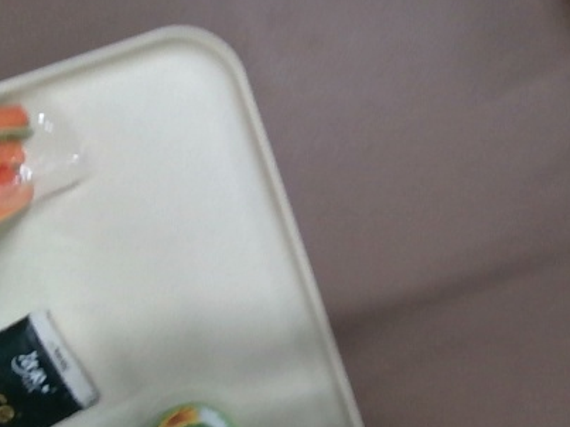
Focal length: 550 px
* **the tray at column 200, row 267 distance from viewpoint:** 288 millimetres
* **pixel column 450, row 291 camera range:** 299 millimetres
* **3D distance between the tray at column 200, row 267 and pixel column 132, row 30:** 128 millimetres
